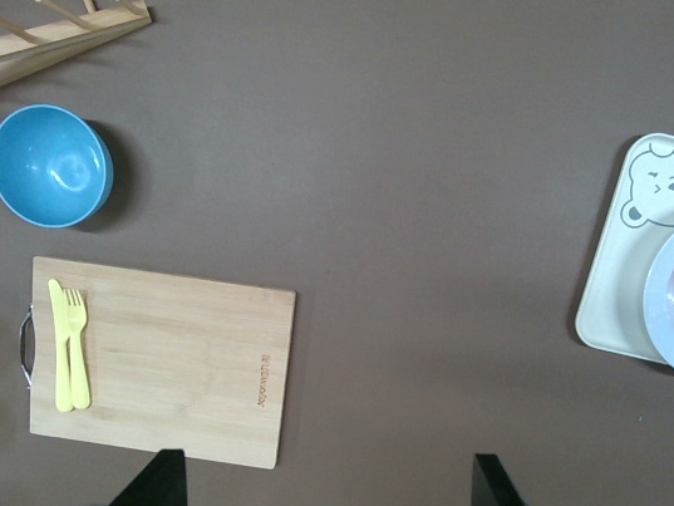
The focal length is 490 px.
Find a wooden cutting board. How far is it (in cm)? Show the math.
Position in the image: (187, 354)
Edge pixels: (35, 346), (285, 380)
Size in pixels = √((285 - 35)² + (380 - 346)²) = 252 px
Physical size ≈ 32.6 cm
Depth = focal length × physical size / size in pixels = 490 × 32.6 / 252 = 63.4 cm
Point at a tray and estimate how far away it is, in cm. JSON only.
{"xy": [673, 177], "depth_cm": 57.9}
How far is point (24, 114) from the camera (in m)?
0.539
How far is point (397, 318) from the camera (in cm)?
61.6
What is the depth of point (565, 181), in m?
0.585
